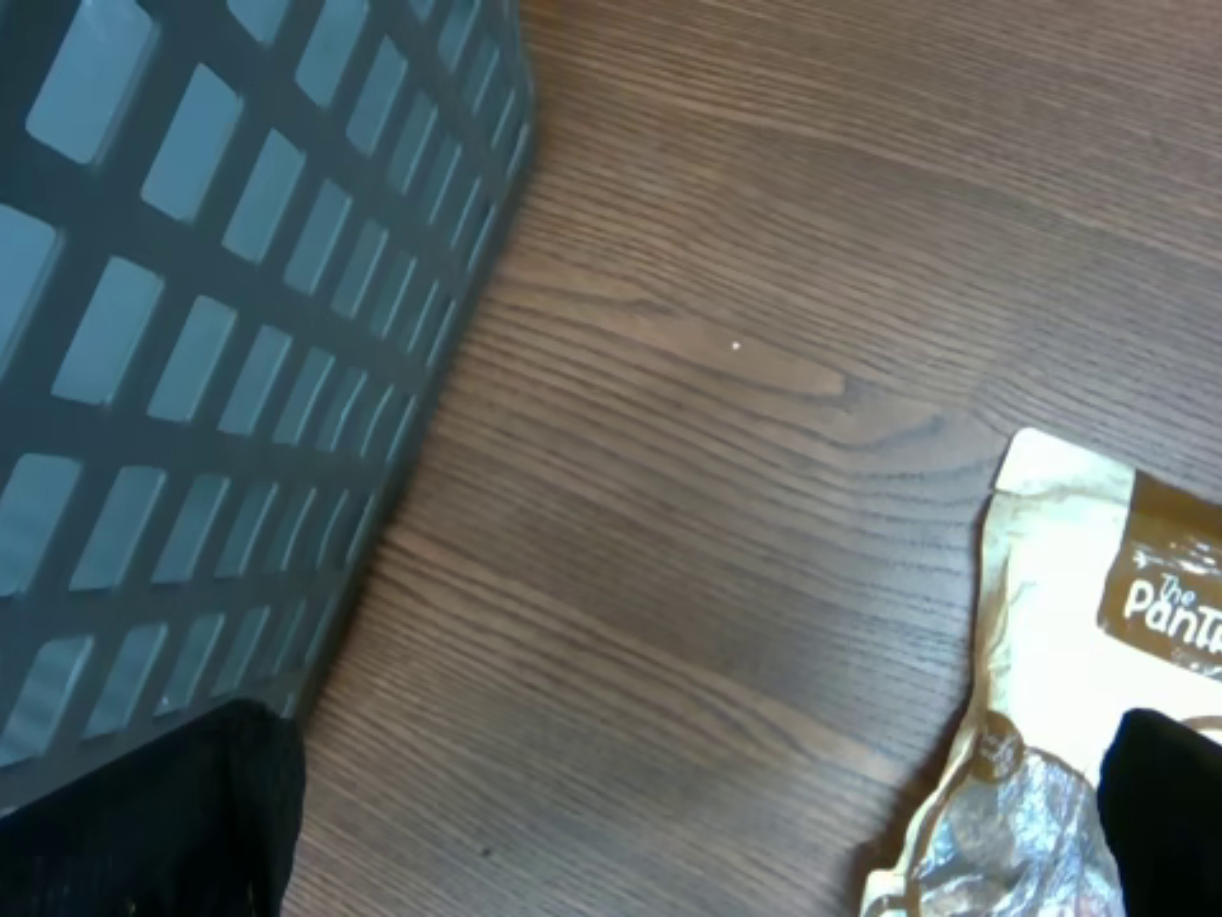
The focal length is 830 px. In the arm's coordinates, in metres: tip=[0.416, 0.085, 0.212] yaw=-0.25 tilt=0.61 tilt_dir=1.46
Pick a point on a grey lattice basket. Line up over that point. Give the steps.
Grey lattice basket: pixel (192, 182)
Spot straight below the gripper: (735, 634)
Gap right in the image ~ -0.095 m
Gap up in the image ~ 0.091 m
Image right, in the arm's axes = (cos(yaw), sin(yaw)) = (cos(-0.25), sin(-0.25)) = (0.969, -0.247)
Image up, in the arm's axes = (-sin(yaw), cos(yaw)) = (0.247, 0.969)
Move = gap right * image right + gap up * image up = -0.095 * (0.969, -0.247) + 0.091 * (0.247, 0.969) = (-0.070, 0.112) m
Goal = tip + move = (0.416, 0.085) + (-0.070, 0.112) = (0.346, 0.197) m
Length of the move = sqrt((-0.070)**2 + 0.112**2) = 0.132 m
Lined up before the move (within 0.02 m)? 0.132 >= 0.02, so no
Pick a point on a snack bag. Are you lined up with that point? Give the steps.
Snack bag: pixel (1182, 607)
Spot straight below the gripper: (735, 634)
Gap right in the image ~ 0.150 m
Gap up in the image ~ 0.012 m
Image right, in the arm's axes = (cos(yaw), sin(yaw)) = (cos(-0.25), sin(-0.25)) = (0.969, -0.247)
Image up, in the arm's axes = (-sin(yaw), cos(yaw)) = (0.247, 0.969)
Move = gap right * image right + gap up * image up = 0.150 * (0.969, -0.247) + 0.012 * (0.247, 0.969) = (0.148, -0.025) m
Goal = tip + move = (0.416, 0.085) + (0.148, -0.025) = (0.564, 0.060) m
Length of the move = sqrt(0.148**2 + (-0.025)**2) = 0.150 m
Lined up (within 0.02 m)? 0.150 >= 0.02, so no
